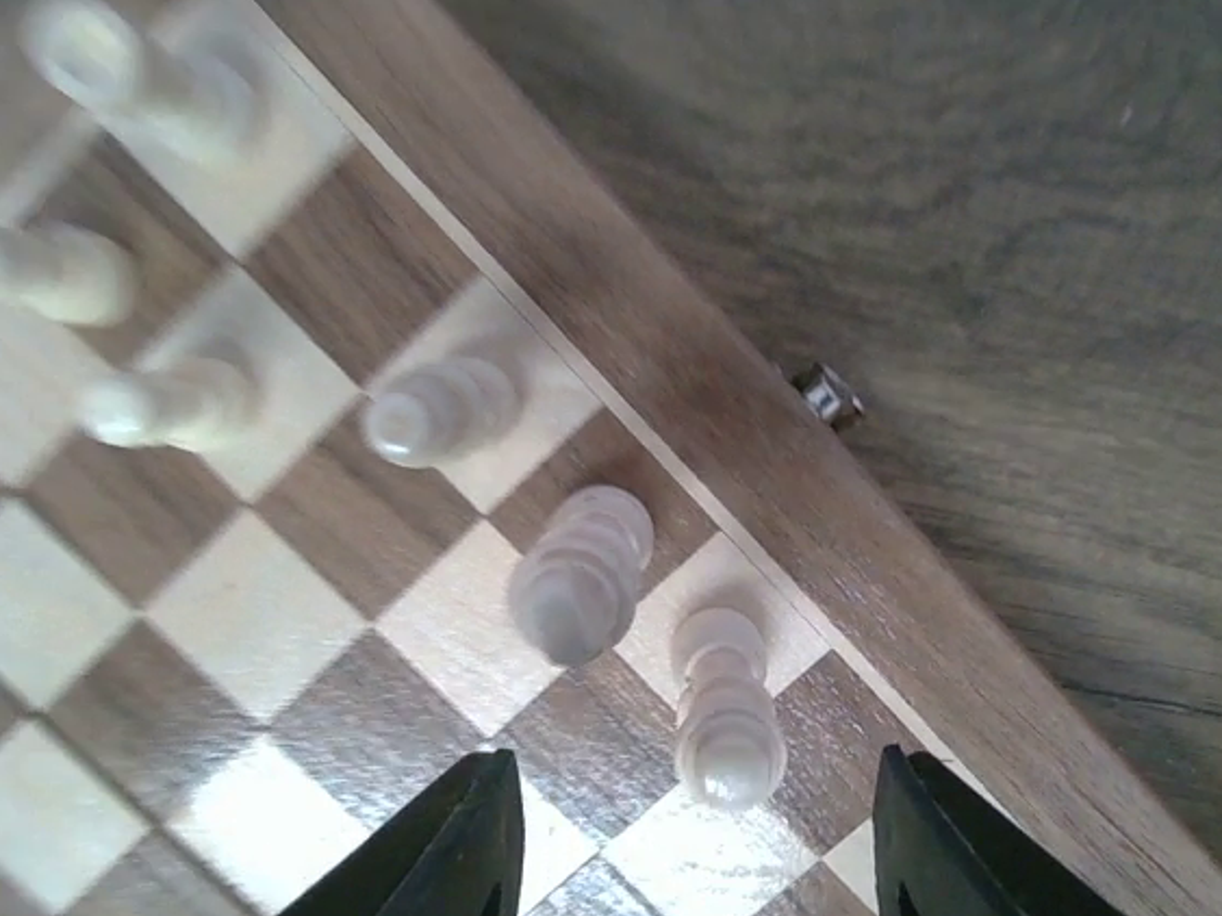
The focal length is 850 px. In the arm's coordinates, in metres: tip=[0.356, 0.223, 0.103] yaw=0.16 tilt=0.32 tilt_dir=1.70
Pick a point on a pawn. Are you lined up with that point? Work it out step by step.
Pawn: at (728, 758)
Going straight down, the gripper lands at: (696, 744)
Offset right in the image ≈ 0.004 m
Offset up in the image ≈ -0.001 m
Image right, in the arm's axes = (cos(yaw), sin(yaw)) = (cos(0.16), sin(0.16)) = (0.987, 0.159)
Image up, in the arm's axes = (-sin(yaw), cos(yaw)) = (-0.159, 0.987)
Move = offset right * image right + offset up * image up = 0.004 * (0.987, 0.159) + (-0.001) * (-0.159, 0.987) = (0.004, 0.000) m
Target = tip + move = (0.356, 0.223) + (0.004, 0.000) = (0.360, 0.223) m
Length of the move = sqrt(0.004^2 + 0.000^2) = 0.004 m
Lined up (within 0.02 m)? 0.004 < 0.02, so yes
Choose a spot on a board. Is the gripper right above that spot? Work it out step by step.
Board: at (257, 639)
Going straight down, the gripper lands at: (696, 744)
Offset right in the image ≈ -0.081 m
Offset up in the image ≈ 0.002 m
Image right, in the arm's axes = (cos(yaw), sin(yaw)) = (cos(0.16), sin(0.16)) = (0.987, 0.159)
Image up, in the arm's axes = (-sin(yaw), cos(yaw)) = (-0.159, 0.987)
Move = offset right * image right + offset up * image up = -0.081 * (0.987, 0.159) + 0.002 * (-0.159, 0.987) = (-0.080, -0.011) m
Target = tip + move = (0.356, 0.223) + (-0.080, -0.011) = (0.276, 0.212) m
Length of the move = sqrt((-0.080)^2 + (-0.011)^2) = 0.081 m
Lined up (within 0.02 m)? 0.081 >= 0.02, so no
